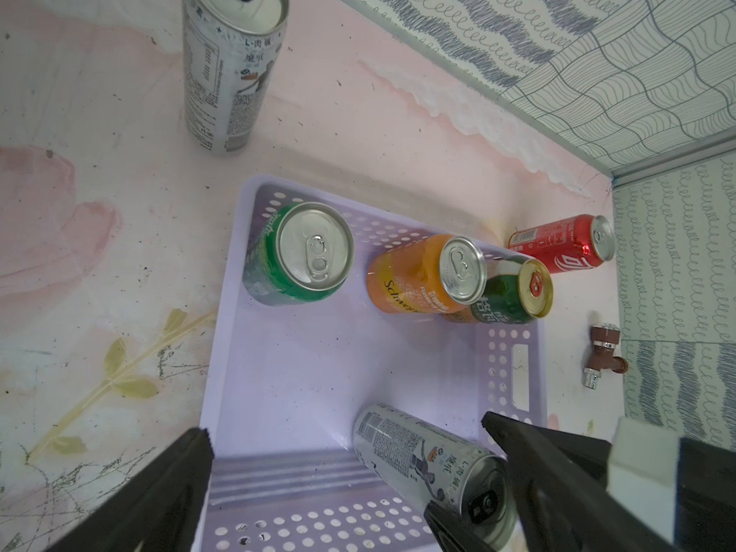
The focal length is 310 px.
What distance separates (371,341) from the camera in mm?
341

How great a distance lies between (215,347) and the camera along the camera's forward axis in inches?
7.60

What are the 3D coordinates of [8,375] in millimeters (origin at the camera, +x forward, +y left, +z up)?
(202, 243, -63)

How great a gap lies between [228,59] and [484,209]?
38.3 centimetres

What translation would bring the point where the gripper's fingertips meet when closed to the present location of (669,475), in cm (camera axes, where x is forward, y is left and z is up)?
(2.8, -11.9, -2.4)

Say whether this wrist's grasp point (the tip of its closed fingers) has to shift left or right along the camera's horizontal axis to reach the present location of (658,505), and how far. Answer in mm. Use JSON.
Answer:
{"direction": "right", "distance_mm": 114}

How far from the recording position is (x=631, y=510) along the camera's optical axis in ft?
0.43

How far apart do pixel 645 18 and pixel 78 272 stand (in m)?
0.67

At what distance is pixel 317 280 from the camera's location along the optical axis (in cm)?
19.8

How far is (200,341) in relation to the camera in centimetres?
26.1

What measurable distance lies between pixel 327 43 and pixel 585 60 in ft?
1.28

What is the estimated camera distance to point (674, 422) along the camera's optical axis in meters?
0.59

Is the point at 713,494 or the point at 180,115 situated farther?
the point at 180,115

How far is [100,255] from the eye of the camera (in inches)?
9.20

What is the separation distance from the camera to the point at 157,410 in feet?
0.79

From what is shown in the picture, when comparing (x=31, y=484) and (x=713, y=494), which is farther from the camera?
(x=31, y=484)

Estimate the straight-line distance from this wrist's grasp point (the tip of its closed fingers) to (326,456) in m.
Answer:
0.24

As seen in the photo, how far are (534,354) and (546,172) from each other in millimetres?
350

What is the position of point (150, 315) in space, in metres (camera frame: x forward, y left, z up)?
(0.245, 0.176, -0.030)

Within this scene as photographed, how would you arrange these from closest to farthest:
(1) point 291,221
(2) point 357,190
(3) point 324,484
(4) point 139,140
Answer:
1. (1) point 291,221
2. (4) point 139,140
3. (3) point 324,484
4. (2) point 357,190

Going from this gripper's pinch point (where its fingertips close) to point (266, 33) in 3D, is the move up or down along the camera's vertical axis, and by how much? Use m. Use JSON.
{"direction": "up", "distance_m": 0.176}

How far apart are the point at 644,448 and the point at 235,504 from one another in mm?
280

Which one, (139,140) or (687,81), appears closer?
(139,140)

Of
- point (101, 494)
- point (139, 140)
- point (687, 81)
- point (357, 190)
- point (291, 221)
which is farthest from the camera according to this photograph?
point (687, 81)

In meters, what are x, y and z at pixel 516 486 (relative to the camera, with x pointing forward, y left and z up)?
(0.095, -0.044, -0.059)

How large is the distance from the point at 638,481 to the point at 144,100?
1.296ft

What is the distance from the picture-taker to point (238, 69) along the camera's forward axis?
0.18 meters
